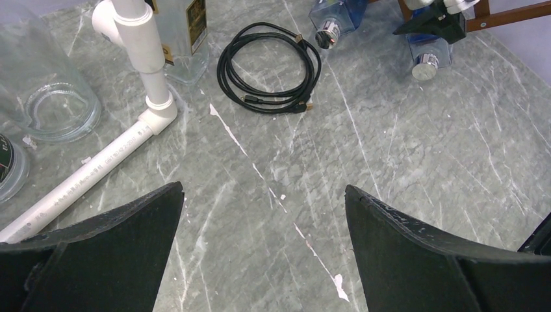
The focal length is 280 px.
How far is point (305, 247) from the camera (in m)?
0.361
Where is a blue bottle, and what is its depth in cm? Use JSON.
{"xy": [335, 15], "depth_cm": 41.1}
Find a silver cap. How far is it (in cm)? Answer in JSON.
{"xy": [425, 67], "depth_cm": 41.3}
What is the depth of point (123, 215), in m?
0.096
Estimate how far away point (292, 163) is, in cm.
40.5
